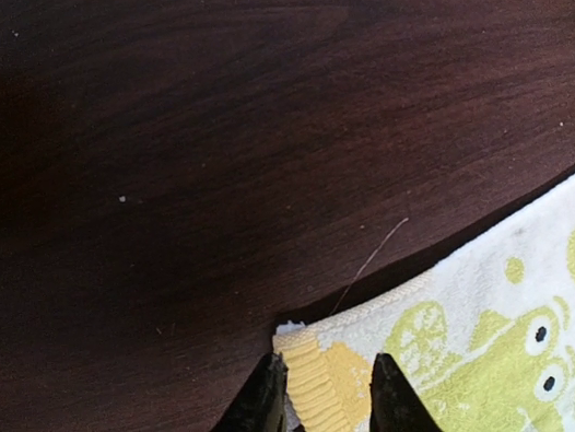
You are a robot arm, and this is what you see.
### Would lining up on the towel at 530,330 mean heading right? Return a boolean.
true

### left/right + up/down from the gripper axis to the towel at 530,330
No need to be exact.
It's 11 centimetres to the right and 6 centimetres down in the gripper's frame.

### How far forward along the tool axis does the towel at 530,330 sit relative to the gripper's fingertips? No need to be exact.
6 centimetres along the approach axis.

